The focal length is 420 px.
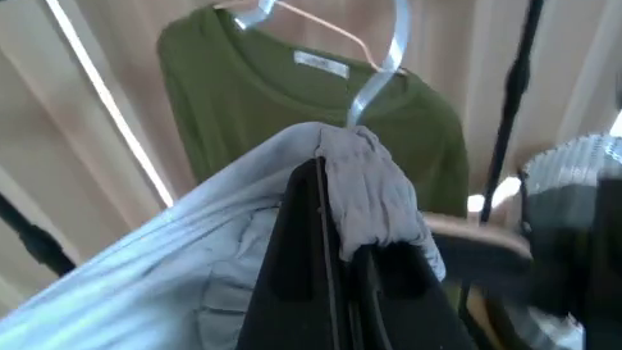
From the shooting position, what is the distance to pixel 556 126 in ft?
3.625

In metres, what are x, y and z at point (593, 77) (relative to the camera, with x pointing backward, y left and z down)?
(-1.023, -0.679, -0.234)

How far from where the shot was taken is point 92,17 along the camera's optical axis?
0.555 m

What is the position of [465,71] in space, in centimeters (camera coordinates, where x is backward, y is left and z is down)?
(-86.6, -31.4, -21.1)

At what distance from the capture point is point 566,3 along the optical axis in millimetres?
839

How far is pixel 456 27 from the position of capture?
78.4 centimetres

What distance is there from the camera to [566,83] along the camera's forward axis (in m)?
1.004

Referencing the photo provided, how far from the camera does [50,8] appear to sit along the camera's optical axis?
20.94 inches

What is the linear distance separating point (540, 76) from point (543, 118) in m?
0.149

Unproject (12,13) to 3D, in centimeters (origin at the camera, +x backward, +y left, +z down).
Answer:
(-51.9, 37.6, -20.3)

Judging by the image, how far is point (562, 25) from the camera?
874mm

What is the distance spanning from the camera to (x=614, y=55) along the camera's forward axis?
998 millimetres

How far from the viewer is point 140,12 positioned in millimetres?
571

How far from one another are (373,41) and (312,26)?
120 mm

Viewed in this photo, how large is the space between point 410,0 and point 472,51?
0.666ft
